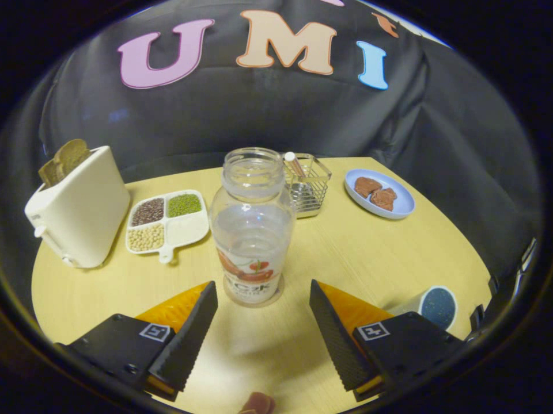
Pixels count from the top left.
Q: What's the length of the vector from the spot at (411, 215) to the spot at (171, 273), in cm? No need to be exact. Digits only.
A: 54
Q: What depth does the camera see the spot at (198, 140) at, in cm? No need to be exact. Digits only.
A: 52
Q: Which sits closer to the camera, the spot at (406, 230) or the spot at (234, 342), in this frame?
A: spot at (234, 342)
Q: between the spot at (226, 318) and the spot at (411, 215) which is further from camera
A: spot at (411, 215)
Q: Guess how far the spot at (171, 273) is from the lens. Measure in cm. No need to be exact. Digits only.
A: 23
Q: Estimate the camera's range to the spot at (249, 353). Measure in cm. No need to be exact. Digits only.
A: 15
